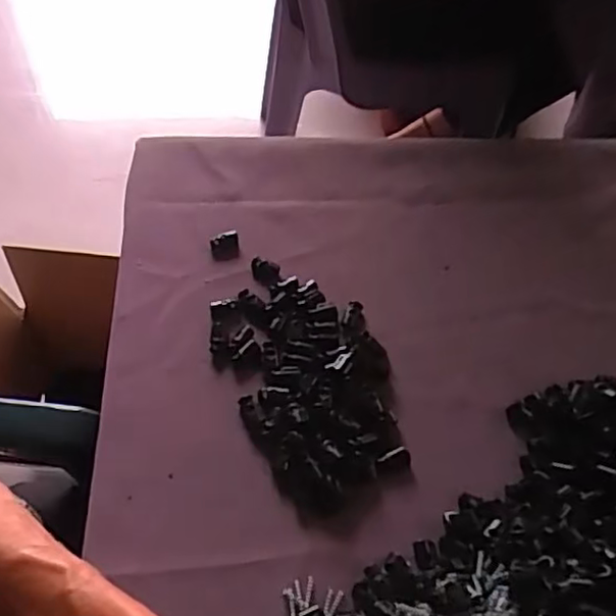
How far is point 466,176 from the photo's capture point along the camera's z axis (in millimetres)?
538

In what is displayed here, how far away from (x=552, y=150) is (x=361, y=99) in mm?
426

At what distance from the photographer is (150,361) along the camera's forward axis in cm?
43.9

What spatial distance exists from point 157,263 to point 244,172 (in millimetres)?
104

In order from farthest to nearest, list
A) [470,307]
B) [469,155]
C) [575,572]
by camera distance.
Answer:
[469,155], [470,307], [575,572]

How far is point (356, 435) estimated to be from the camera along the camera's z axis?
0.417 meters

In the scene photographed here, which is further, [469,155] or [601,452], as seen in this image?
[469,155]

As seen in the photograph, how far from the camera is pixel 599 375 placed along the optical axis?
45.8 cm

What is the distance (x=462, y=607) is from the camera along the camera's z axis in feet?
1.228

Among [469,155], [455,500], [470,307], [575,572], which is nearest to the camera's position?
[575,572]

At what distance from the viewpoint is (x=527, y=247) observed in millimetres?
513

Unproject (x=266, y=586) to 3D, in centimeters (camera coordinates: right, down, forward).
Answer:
(-2.5, 16.1, 37.9)

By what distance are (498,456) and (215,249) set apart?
0.783 feet

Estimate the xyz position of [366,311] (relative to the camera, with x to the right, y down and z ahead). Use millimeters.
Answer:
(39, 2, 473)

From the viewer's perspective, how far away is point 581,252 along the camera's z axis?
0.516 meters

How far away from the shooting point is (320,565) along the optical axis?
387 mm

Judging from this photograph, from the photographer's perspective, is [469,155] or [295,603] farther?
[469,155]

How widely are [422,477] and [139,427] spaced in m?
0.180

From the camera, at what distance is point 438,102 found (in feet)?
3.127

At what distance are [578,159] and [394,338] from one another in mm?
222

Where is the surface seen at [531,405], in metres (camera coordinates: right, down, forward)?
(0.141, 0.062, 0.444)
